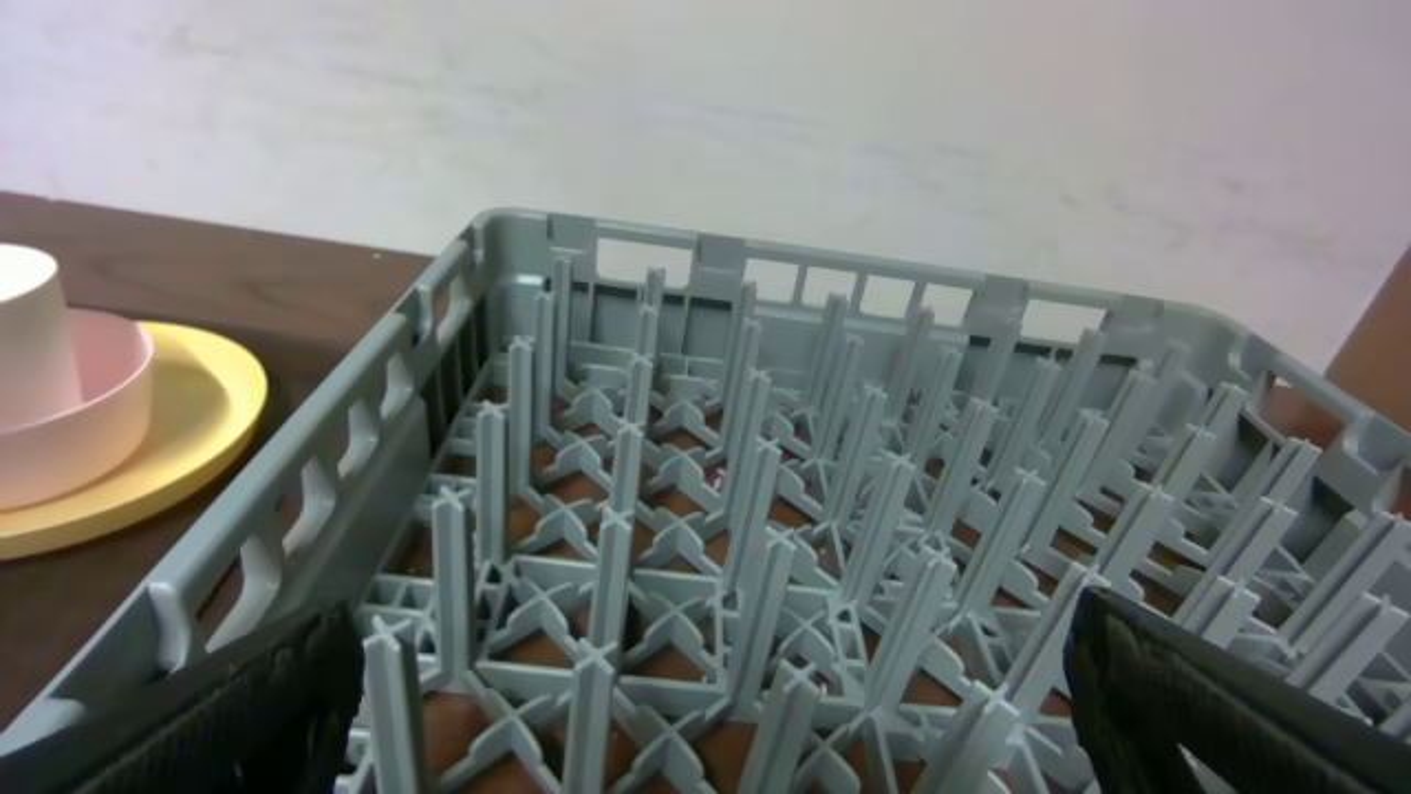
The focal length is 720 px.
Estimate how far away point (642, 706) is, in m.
0.251
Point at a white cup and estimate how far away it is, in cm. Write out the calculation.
Position in the image: (40, 393)
Edges: (40, 252), (40, 420)
Size in pixels = 420 - 252 = 168 px
Actual size ~ 7.3 cm
Depth = focal length * actual size / size in pixels = 720 * 7.3 / 168 = 31.3 cm
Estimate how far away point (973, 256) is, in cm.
56.9
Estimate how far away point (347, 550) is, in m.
0.258
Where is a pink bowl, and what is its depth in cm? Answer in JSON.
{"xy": [60, 451], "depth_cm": 29.4}
